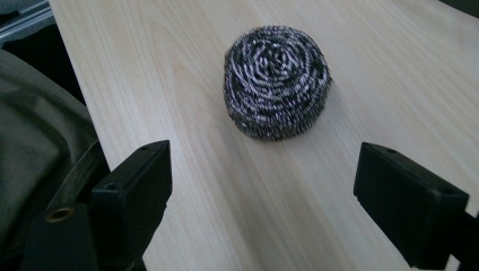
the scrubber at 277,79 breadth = 5.5 cm
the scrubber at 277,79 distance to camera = 12.2 cm
